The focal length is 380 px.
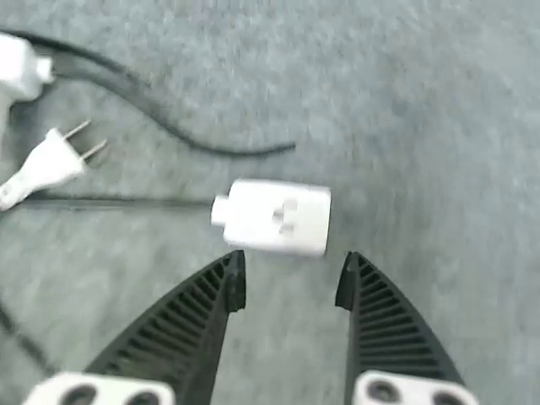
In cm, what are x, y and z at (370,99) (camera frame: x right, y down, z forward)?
(5.5, -6.1, 22.6)

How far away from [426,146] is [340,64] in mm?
71

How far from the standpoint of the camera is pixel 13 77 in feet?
0.589

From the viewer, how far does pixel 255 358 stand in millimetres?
194

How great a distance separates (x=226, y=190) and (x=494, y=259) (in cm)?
16.2

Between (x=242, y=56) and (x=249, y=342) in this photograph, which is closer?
(x=249, y=342)

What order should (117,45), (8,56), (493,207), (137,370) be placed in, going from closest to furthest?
(137,370)
(8,56)
(117,45)
(493,207)

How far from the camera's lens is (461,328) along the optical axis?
0.216m

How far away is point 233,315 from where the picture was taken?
19.5cm

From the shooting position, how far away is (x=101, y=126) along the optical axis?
19.8 cm

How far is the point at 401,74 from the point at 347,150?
6.1cm

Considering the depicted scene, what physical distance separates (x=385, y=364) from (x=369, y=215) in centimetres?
13.8

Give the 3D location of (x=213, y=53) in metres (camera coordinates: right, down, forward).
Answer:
(-0.036, -0.084, 0.214)

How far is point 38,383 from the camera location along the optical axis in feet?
0.579

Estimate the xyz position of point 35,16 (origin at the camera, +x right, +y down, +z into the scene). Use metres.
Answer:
(-0.129, -0.099, 0.200)

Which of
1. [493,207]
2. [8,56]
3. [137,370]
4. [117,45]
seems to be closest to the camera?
[137,370]

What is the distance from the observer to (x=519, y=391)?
0.713 feet

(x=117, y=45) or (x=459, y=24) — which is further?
(x=459, y=24)

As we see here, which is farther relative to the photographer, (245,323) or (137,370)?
(245,323)

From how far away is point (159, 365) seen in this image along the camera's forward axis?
8.2 cm

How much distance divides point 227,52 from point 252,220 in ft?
0.326

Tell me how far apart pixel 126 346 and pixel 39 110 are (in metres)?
0.160

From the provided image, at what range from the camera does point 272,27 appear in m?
0.222
